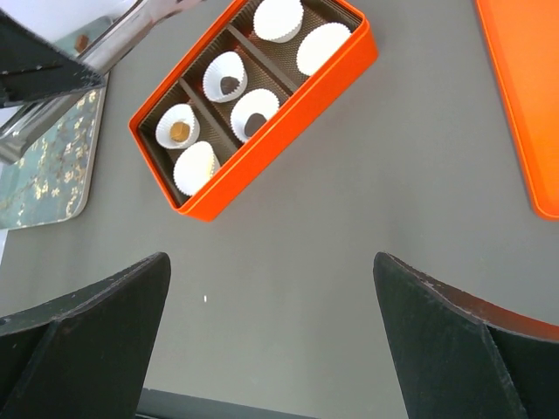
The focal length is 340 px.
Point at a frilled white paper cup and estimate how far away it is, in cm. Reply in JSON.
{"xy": [320, 44], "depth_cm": 42.0}
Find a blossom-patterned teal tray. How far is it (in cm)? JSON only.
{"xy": [44, 188], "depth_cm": 68.3}
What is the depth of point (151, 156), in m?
0.490
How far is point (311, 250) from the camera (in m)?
0.395
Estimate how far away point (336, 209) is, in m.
0.393
